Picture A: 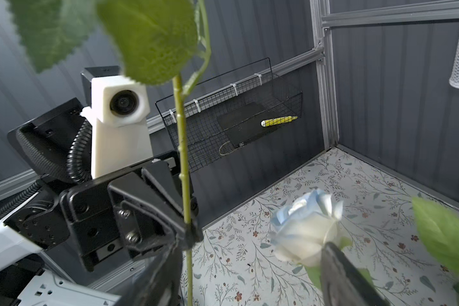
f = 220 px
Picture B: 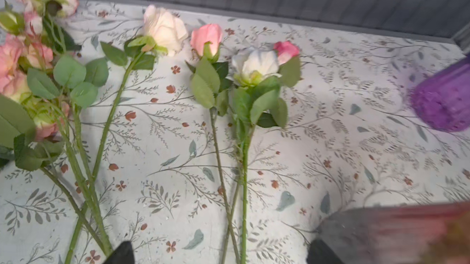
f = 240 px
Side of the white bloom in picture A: right.
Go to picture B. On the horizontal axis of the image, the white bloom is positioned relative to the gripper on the left.
